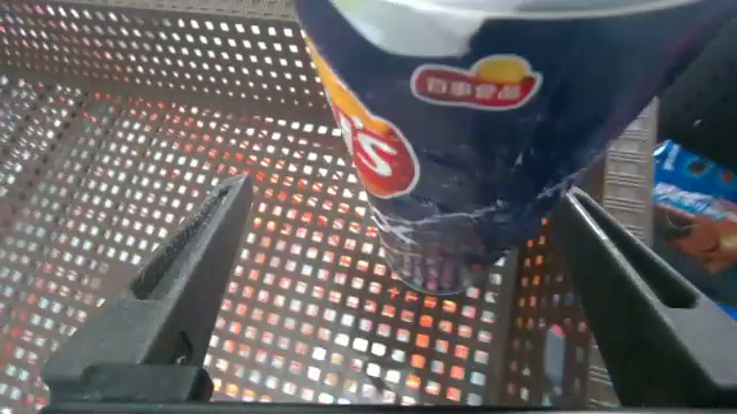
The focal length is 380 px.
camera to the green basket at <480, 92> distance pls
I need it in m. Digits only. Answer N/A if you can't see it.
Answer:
N/A
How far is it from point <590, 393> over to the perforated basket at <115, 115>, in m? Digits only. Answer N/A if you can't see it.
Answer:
0.360
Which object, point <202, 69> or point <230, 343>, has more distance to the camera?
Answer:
point <202, 69>
